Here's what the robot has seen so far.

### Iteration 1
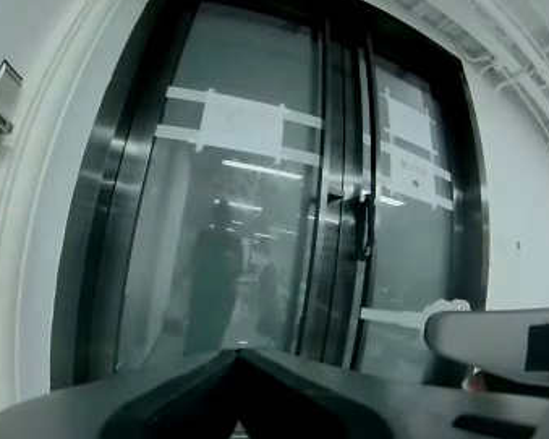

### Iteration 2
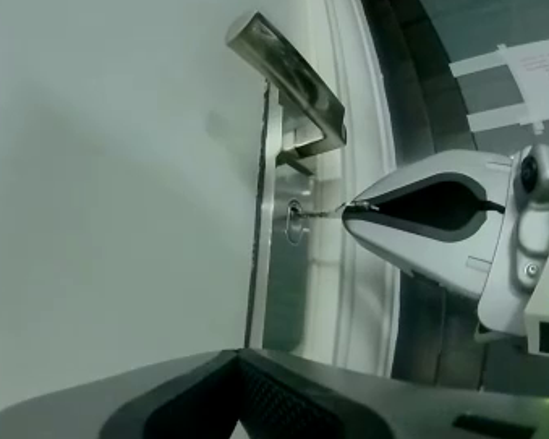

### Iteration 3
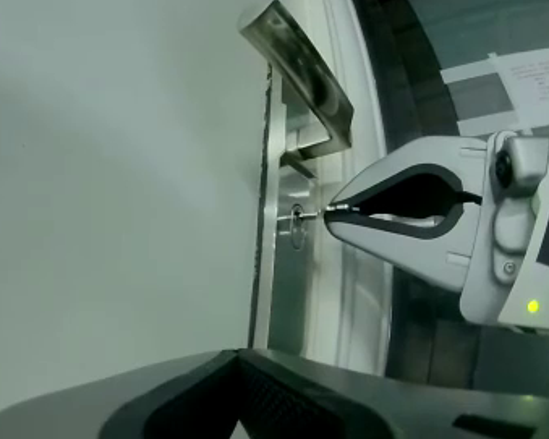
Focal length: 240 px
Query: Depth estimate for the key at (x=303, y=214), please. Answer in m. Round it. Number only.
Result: 0.21
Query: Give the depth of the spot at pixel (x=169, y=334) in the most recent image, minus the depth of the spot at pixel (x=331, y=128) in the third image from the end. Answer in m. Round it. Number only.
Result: -0.88
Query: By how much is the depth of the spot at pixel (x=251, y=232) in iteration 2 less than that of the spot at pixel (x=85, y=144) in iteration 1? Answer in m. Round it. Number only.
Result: 0.41
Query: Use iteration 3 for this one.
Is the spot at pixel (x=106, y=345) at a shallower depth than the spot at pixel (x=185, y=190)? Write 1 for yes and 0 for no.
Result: 1
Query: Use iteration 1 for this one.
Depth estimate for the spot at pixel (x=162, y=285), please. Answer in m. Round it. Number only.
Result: 0.74
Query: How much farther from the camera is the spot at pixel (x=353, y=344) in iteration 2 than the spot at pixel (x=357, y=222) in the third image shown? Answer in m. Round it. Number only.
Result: 0.07
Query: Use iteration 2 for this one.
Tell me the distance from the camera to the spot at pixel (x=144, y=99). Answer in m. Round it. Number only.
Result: 0.13
